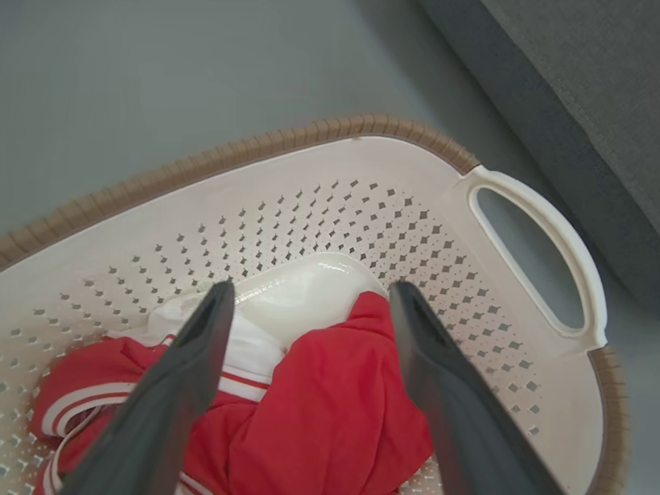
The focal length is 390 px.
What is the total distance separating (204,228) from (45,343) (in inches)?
4.12

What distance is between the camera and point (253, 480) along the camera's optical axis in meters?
0.211

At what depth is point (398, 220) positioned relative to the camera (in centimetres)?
28.9

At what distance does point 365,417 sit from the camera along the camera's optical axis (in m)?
0.245

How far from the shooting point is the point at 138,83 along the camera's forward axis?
14.50 inches

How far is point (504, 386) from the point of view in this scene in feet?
0.856

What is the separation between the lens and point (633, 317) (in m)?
0.437

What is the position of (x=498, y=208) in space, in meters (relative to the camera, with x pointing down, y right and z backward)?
(-0.041, 0.181, -0.431)

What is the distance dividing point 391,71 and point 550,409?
387 mm

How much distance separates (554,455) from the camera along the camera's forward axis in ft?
0.667

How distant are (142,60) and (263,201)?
24.5 cm

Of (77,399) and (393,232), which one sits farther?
(393,232)

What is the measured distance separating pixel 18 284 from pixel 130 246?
53mm

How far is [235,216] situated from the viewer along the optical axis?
24.1 centimetres

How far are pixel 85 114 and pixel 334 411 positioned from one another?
328 millimetres

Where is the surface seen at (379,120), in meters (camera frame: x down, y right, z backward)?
(-0.073, 0.029, -0.235)

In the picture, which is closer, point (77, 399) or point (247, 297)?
point (77, 399)

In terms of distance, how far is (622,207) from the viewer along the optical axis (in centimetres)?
33.5

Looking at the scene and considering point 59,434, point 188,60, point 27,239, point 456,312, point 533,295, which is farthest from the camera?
point 188,60

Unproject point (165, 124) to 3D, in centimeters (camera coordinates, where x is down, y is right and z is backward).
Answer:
(-11.3, -15.1, -36.1)

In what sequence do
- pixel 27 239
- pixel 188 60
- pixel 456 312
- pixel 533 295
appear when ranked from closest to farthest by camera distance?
1. pixel 27 239
2. pixel 533 295
3. pixel 456 312
4. pixel 188 60

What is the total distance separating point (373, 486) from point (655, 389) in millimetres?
367

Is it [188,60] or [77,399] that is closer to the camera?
[77,399]
